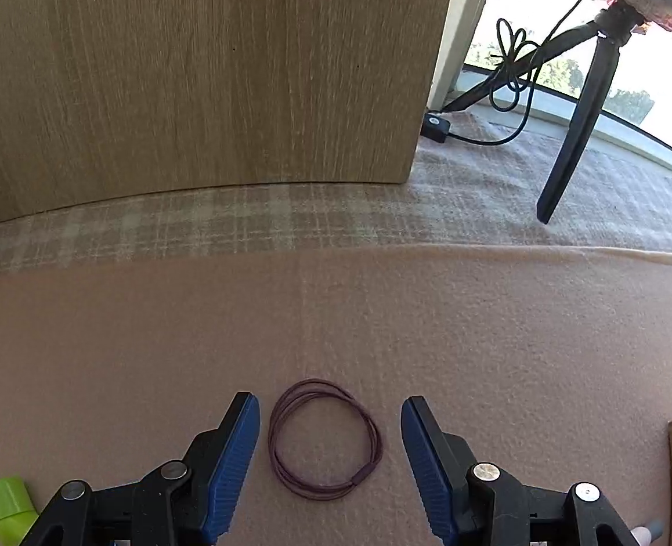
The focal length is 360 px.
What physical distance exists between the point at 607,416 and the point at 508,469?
0.287ft

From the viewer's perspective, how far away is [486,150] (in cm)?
27.7

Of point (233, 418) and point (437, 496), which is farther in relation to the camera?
point (233, 418)

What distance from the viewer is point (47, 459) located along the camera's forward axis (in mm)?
120

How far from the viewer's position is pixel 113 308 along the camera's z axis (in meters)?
0.169

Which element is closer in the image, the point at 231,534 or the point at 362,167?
the point at 231,534

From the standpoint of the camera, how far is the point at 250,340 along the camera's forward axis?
0.170 metres

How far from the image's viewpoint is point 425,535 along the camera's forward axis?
0.128m

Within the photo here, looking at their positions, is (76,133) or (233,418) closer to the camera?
(233,418)

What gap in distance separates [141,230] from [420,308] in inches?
6.82

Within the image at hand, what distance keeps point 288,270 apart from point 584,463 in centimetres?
20.7

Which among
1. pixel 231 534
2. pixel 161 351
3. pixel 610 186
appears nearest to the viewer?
pixel 231 534

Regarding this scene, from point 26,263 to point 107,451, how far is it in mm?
147

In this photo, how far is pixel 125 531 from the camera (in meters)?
0.054

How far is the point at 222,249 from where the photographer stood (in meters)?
0.197

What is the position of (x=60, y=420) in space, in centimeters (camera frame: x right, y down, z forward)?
(-14.4, 7.2, 13.3)

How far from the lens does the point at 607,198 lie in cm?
28.2

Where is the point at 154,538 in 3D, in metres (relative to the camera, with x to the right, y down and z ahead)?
(-0.036, 0.051, 0.049)

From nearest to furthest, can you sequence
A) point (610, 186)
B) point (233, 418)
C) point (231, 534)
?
point (233, 418) < point (231, 534) < point (610, 186)

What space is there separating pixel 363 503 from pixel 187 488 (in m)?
0.098

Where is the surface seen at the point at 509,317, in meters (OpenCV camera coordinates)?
(0.103, 0.024, 0.192)

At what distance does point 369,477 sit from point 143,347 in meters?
0.128

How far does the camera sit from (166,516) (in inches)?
2.18
